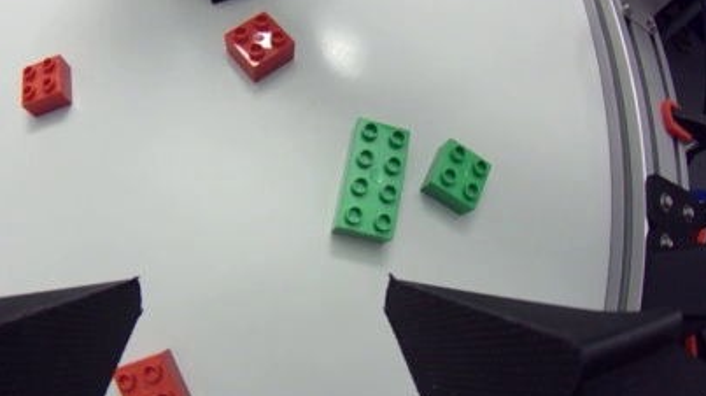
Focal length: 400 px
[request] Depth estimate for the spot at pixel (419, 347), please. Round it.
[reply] 9 cm
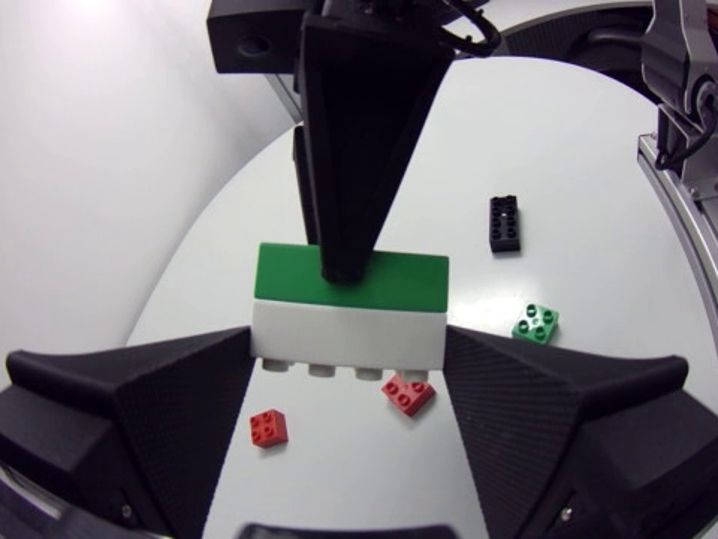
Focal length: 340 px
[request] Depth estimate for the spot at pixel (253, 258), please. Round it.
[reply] 53 cm
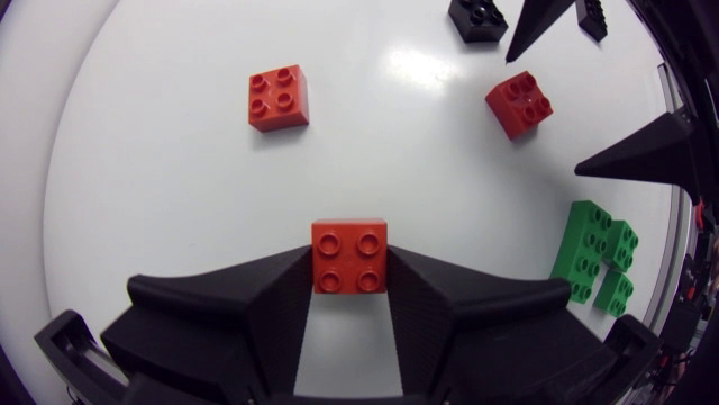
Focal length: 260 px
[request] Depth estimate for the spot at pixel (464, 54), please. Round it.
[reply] 14 cm
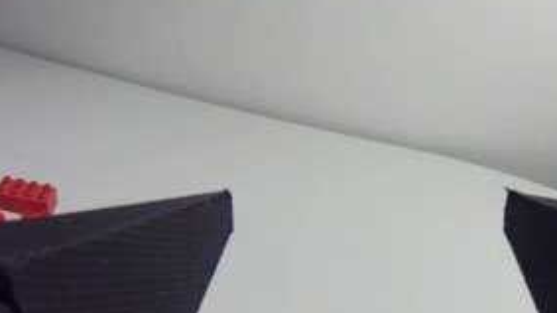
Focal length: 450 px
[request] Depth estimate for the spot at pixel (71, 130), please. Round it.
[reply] 59 cm
